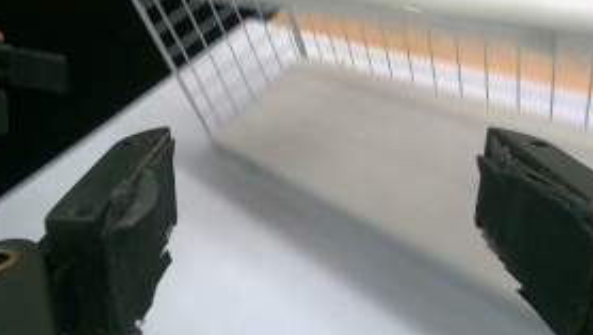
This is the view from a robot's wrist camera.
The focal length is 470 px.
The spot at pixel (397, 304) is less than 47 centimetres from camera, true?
yes
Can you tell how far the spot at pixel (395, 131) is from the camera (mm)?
407 millimetres
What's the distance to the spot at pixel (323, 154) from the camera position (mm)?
413 millimetres
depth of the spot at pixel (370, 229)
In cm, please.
35.7 centimetres
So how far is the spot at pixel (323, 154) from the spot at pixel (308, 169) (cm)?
2.0 centimetres
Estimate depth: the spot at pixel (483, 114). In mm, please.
388 millimetres
